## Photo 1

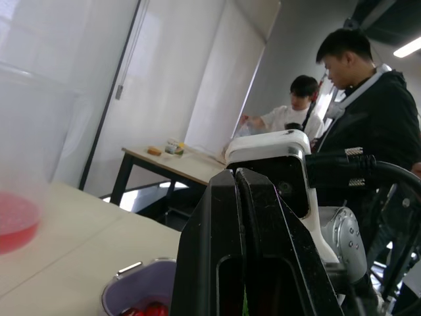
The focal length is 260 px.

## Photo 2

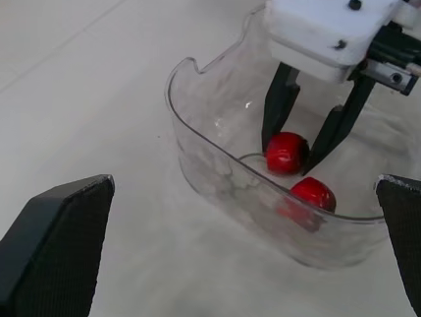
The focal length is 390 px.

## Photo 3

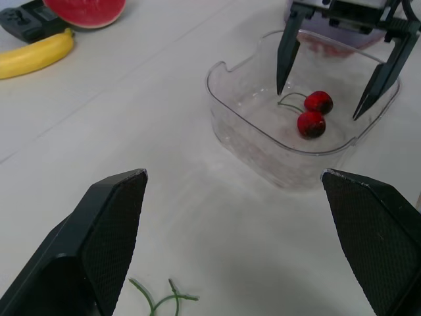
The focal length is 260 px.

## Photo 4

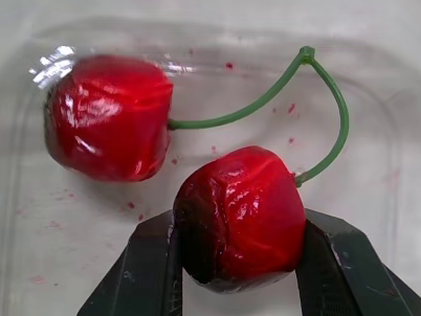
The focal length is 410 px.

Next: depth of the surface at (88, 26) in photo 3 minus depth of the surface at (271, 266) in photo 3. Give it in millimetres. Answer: 236 mm
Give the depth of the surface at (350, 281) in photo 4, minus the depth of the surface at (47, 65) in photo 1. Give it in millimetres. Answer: -808 mm
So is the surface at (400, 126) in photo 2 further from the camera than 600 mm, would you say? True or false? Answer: False
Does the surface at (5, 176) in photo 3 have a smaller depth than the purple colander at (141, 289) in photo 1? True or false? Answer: True
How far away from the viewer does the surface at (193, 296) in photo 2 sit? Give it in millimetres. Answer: 216 mm
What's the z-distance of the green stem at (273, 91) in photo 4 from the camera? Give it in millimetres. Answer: 112 mm
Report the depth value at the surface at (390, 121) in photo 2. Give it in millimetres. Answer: 296 mm
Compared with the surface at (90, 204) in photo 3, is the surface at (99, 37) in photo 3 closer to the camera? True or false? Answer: False
